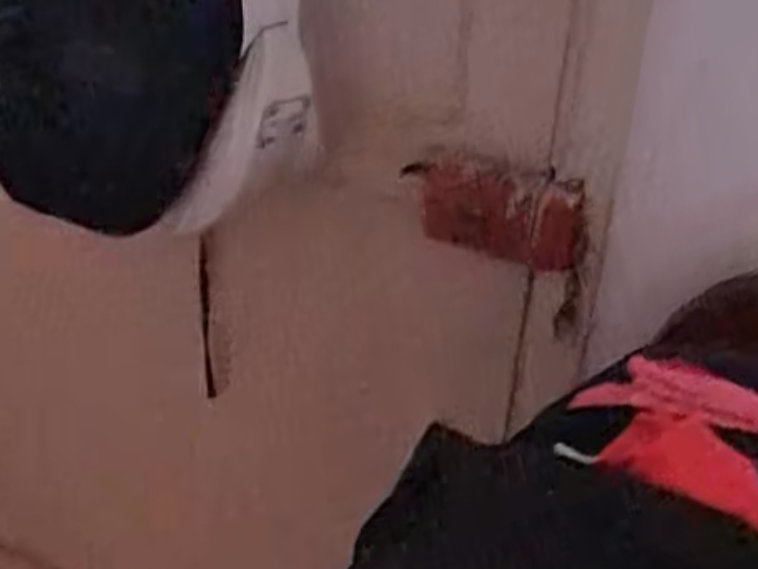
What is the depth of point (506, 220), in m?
1.029
